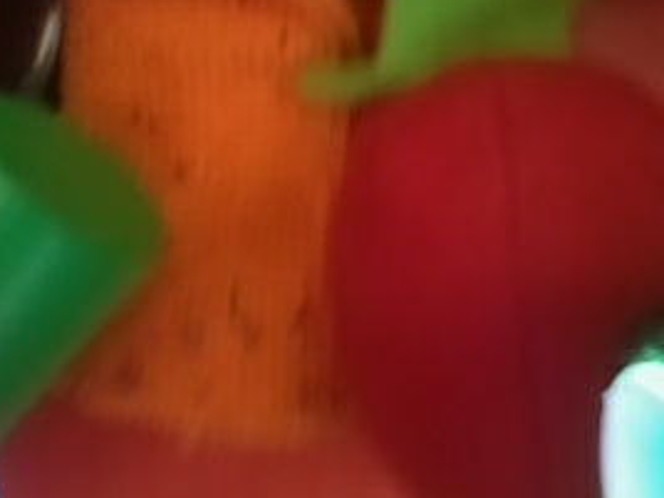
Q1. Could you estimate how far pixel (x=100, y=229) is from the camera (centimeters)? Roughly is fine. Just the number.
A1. 9

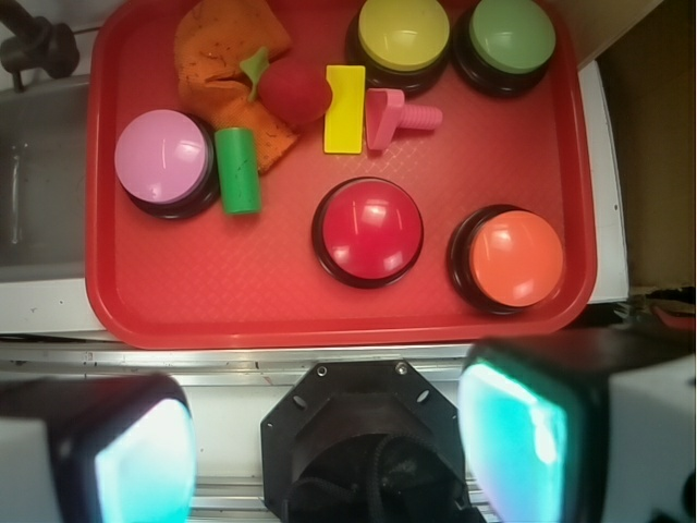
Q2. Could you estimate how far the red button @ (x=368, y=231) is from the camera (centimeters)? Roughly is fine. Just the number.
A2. 26

